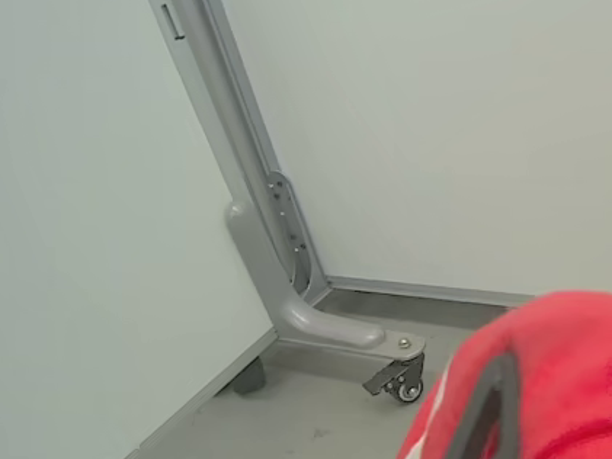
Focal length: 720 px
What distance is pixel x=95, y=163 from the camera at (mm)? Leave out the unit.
766
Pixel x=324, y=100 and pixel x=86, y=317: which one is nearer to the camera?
pixel x=86, y=317
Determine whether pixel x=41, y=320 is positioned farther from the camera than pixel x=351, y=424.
nope
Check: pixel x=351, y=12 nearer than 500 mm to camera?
nope
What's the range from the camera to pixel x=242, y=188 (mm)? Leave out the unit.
890
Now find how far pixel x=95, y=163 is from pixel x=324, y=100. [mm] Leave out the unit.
261
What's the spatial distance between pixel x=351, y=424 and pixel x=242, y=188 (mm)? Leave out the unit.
305
